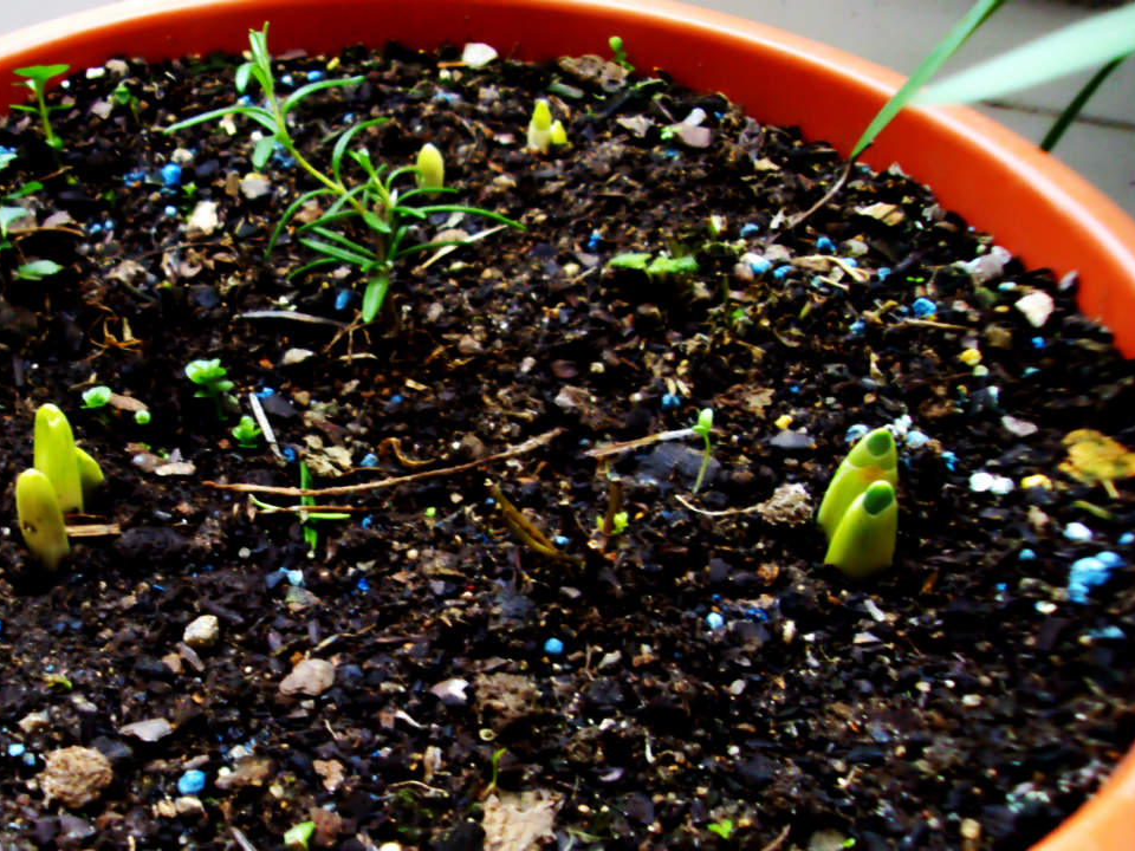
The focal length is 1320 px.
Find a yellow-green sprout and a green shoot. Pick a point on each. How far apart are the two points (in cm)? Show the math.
Yellow-green sprout: pixel (858, 476), depth ≈ 29.9 cm
Green shoot: pixel (344, 196), depth ≈ 33.5 cm
Gap across the image ≈ 13.6 cm
Depth gap = 33.5 - 29.9 = 3.6 cm
Straight-line distance = sqrt(gap across the image^2 + depth gap^2) = sqrt(13.6^2 + 3.6^2) = 14.1 cm
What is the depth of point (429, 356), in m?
0.351
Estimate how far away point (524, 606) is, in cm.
30.0
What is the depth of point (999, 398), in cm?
32.8
